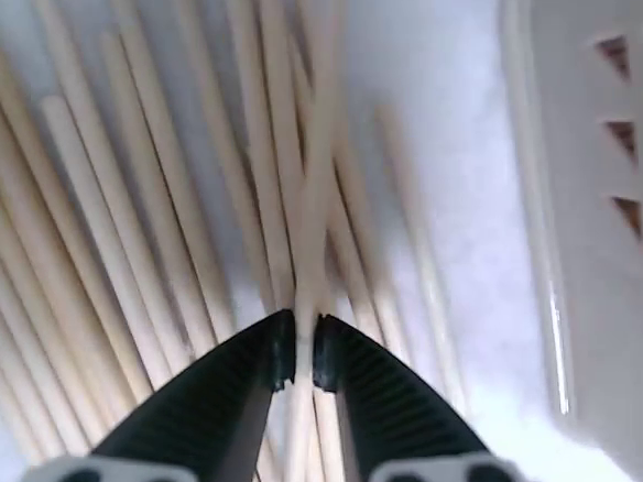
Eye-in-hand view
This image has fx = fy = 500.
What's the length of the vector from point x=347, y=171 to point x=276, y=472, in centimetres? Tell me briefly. A string stretched from point x=347, y=171 to point x=276, y=472 would measure 9.2 cm.
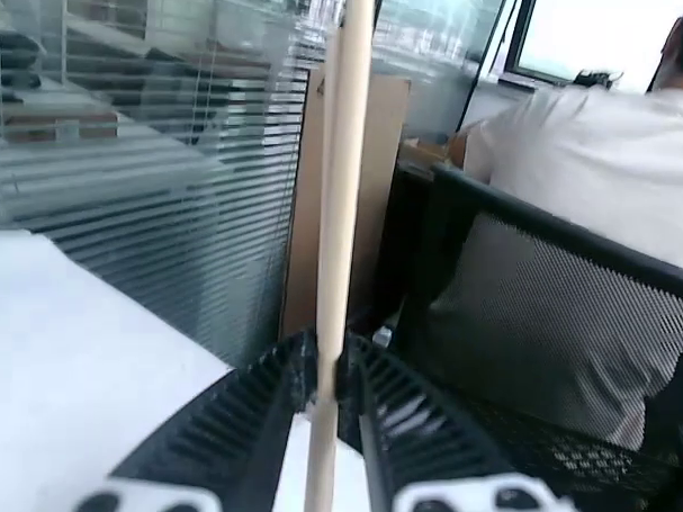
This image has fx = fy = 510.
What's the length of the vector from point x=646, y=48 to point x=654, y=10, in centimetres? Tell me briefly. A string stretched from point x=646, y=48 to point x=654, y=10 would measure 12.7 cm.
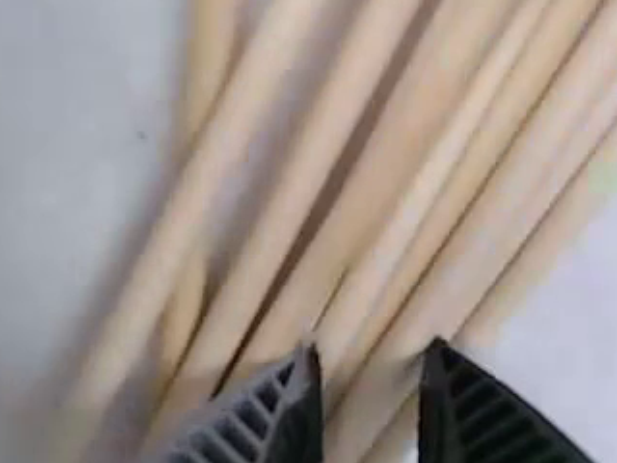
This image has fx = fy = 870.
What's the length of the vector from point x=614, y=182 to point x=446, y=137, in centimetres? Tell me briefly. A string stretched from point x=614, y=182 to point x=446, y=137 would measure 2.5 cm.
